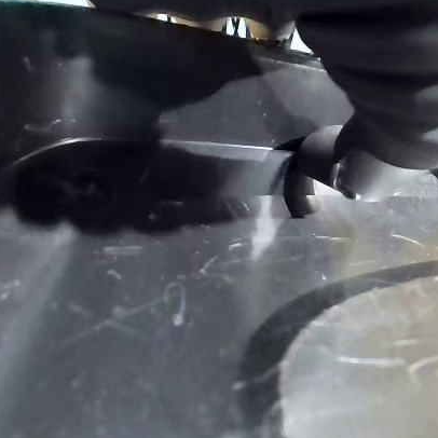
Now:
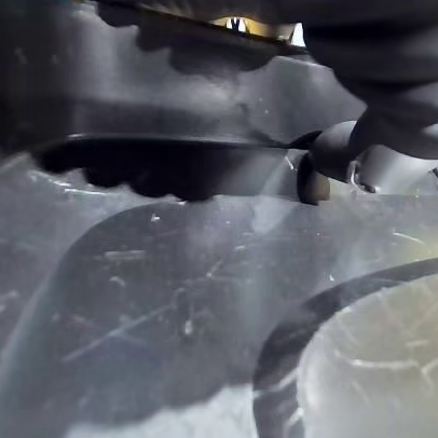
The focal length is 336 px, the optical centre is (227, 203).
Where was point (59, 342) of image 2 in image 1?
moved
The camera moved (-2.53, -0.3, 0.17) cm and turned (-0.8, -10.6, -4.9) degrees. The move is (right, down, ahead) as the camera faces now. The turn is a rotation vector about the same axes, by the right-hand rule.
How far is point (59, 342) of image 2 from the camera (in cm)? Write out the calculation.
Match in image 1: it moved, so can't triangulate
Estimated depth ≈ 8.0 cm
